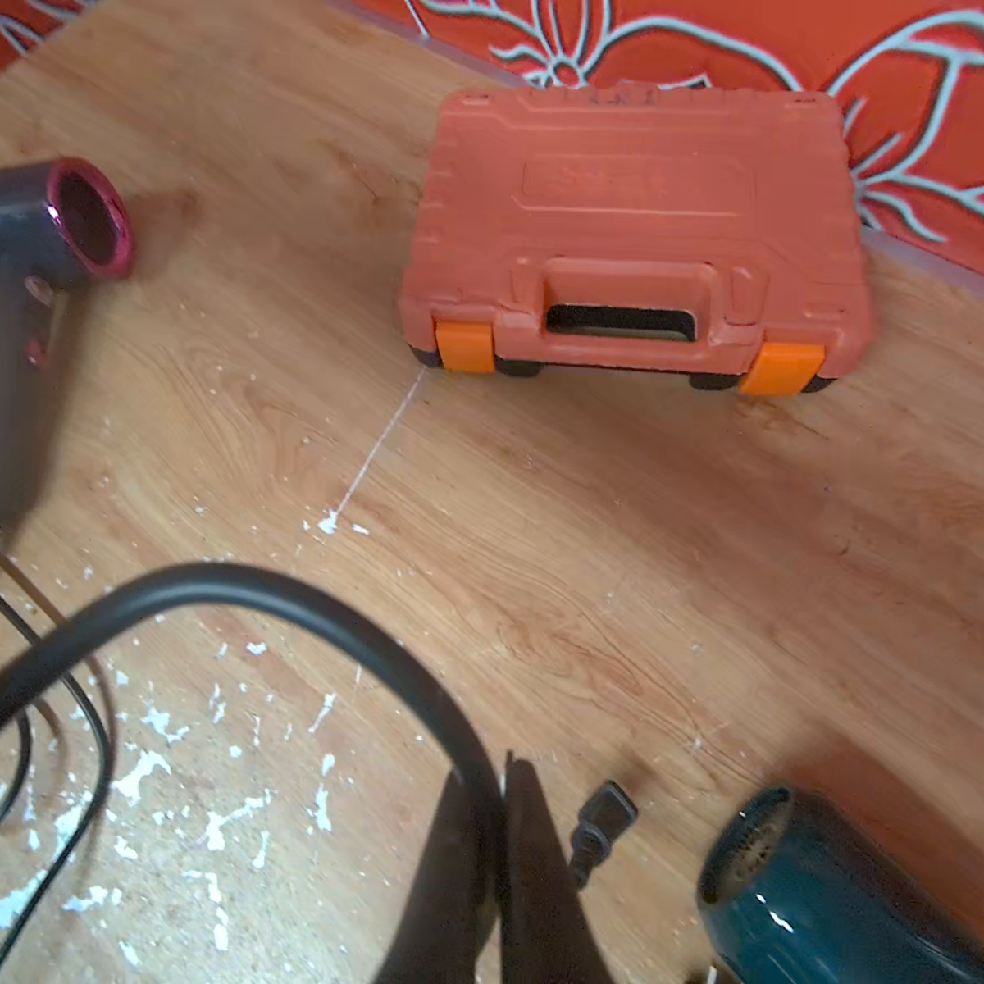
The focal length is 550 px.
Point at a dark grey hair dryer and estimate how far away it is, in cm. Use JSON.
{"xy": [20, 234], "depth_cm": 36.6}
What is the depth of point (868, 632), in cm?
29.2
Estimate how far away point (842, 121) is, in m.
0.349
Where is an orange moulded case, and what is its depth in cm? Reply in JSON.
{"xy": [637, 223], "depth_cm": 33.2}
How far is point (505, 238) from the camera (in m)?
0.337
